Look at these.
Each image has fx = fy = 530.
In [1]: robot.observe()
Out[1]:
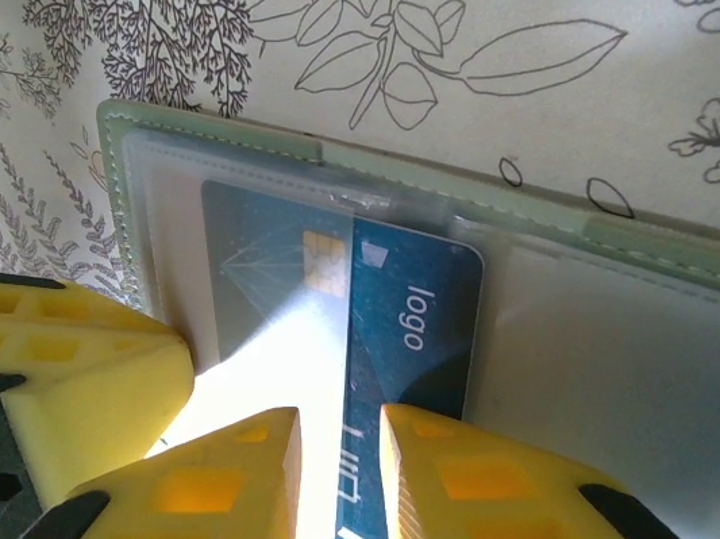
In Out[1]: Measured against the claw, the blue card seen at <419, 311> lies right.
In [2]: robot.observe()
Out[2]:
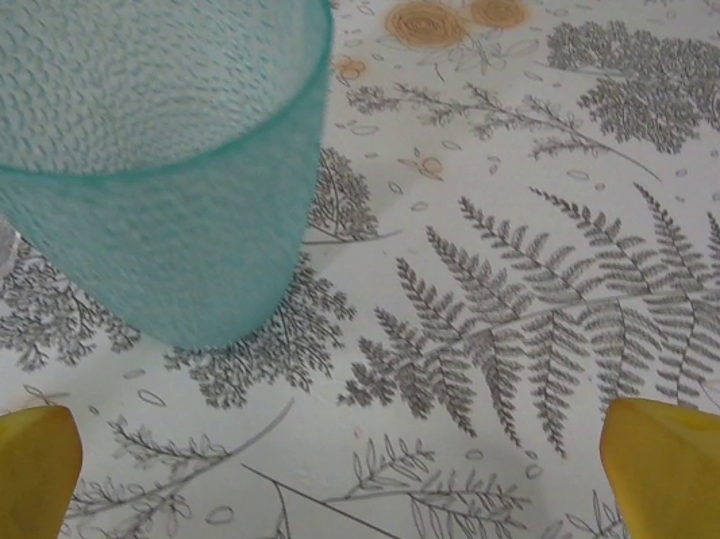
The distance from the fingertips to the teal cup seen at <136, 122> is 106 millimetres.
